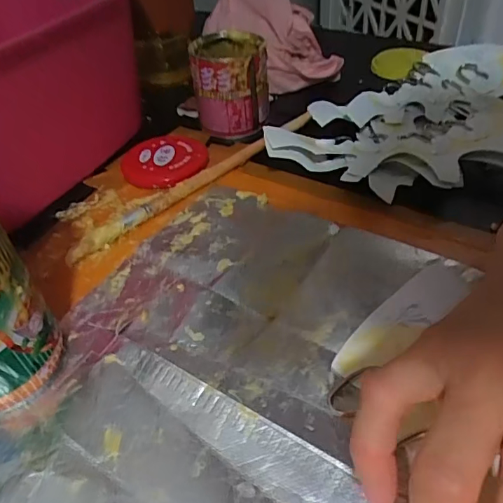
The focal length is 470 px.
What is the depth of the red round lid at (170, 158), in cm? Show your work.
Endpoints: (123, 175), (206, 147)
Real size: about 7.0 cm
Apparent size = sqrt((206 - 123)^2 + (175 - 147)^2) = 88 px
Distance = focal length * real size / apparent size = 470 * 7.0 / 88 = 37.4 cm
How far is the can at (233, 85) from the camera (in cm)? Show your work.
Endpoints: (228, 31), (228, 139)
Real size: about 9.5 cm
Apparent size = 139 - 31 = 108 px
Distance = focal length * real size / apparent size = 470 * 9.5 / 108 = 41.3 cm
